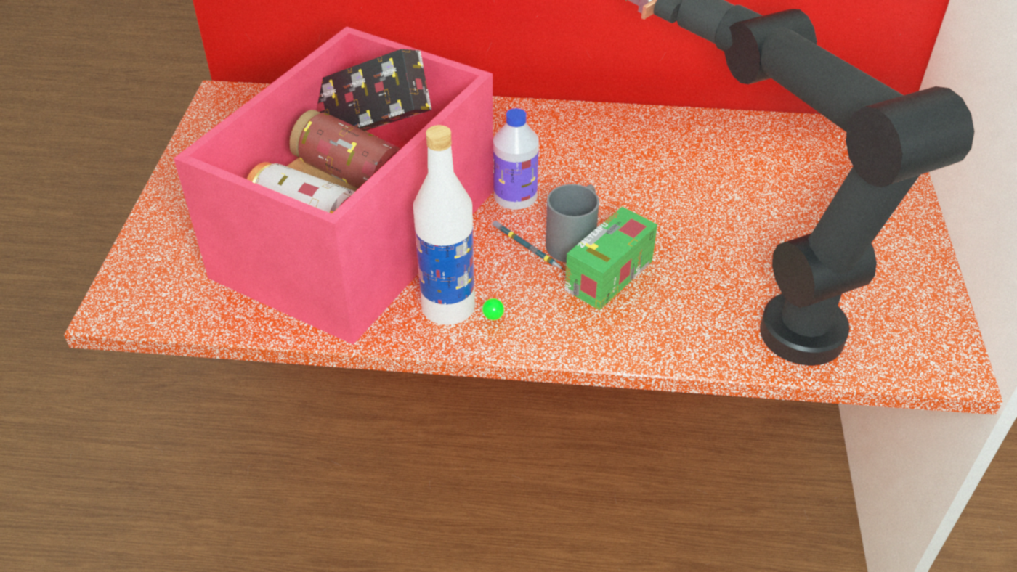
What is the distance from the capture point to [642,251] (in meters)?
1.460

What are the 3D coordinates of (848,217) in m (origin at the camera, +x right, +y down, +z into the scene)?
(0.395, -0.080, 1.183)

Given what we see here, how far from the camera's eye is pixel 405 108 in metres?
1.449

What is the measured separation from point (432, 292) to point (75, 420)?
1.089m

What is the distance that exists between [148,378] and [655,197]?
46.88 inches

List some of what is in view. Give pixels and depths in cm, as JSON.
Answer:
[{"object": "jar", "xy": [339, 148], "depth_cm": 142.5}, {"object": "bottle", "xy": [444, 237], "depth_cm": 130.2}]

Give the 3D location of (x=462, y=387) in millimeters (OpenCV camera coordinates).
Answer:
(-98, 216, 2148)

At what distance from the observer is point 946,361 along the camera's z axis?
1.372 metres

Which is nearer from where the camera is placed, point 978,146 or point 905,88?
point 978,146

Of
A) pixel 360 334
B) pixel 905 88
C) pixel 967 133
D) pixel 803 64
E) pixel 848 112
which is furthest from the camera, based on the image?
pixel 905 88

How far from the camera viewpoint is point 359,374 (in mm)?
2173

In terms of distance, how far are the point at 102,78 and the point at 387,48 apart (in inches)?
70.13

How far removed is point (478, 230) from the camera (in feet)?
5.113

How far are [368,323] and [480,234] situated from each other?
0.246 metres

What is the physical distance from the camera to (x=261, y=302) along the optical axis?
1.447 metres

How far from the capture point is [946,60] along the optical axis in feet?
5.310

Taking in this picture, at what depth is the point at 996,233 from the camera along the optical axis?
138.1 centimetres

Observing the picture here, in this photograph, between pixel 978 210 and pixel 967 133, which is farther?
pixel 978 210
